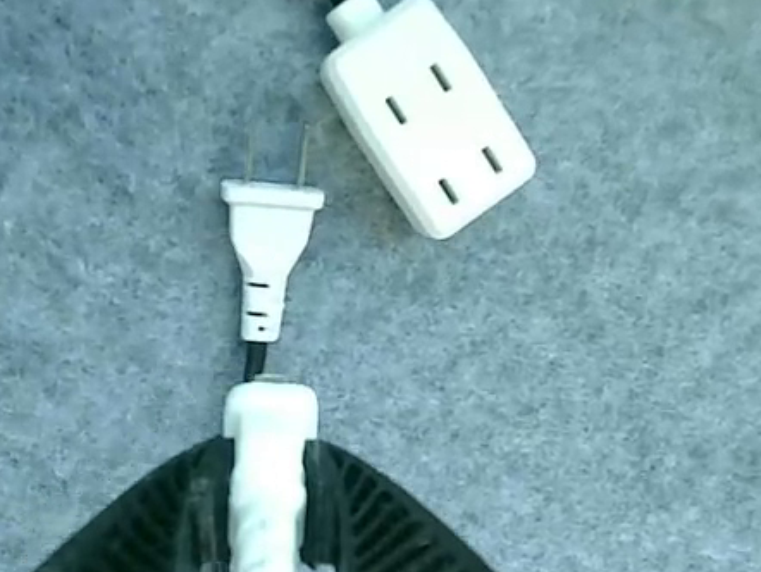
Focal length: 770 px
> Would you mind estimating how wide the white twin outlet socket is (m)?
0.031 m
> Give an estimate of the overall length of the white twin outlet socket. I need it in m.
0.050 m
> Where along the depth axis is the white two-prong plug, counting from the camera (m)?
0.185 m
